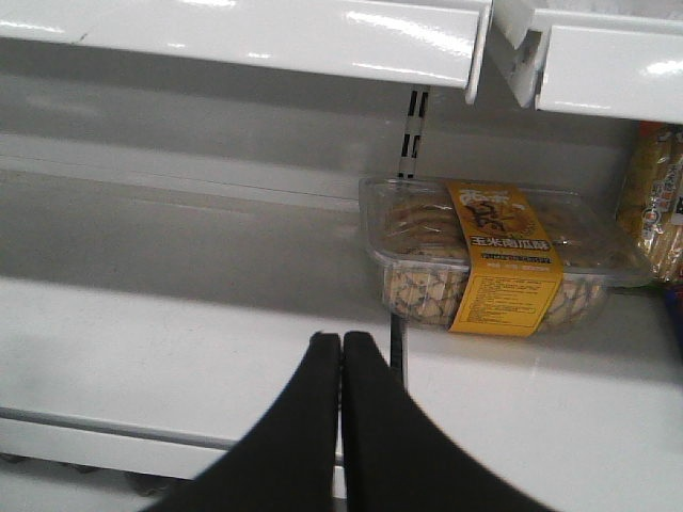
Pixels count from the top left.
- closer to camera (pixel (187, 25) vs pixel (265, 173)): pixel (187, 25)
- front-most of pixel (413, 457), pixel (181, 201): pixel (413, 457)
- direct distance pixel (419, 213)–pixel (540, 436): 211 millimetres
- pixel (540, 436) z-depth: 402 millimetres
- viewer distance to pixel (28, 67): 600 millimetres
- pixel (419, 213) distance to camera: 496 millimetres
